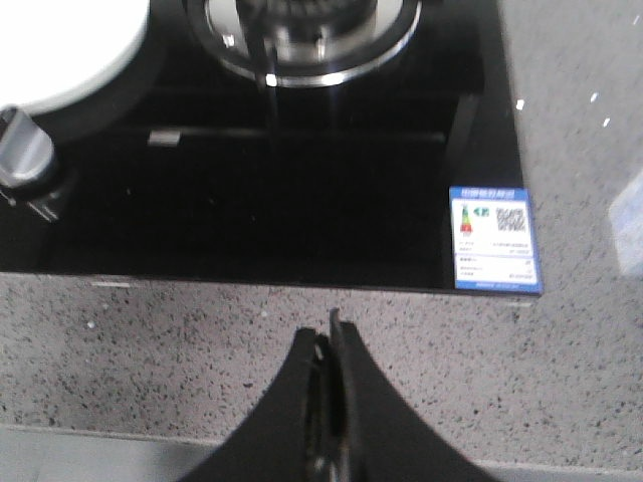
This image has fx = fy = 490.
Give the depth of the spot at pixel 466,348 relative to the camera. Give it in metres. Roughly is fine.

0.27 m.

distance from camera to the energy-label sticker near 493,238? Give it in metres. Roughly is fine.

0.29 m.

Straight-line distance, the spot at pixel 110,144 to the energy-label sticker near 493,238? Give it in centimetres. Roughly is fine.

26 cm.

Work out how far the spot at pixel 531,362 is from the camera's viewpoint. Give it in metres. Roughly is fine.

0.27 m.

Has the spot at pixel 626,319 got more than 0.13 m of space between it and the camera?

Yes.

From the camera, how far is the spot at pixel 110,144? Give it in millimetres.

339 mm.

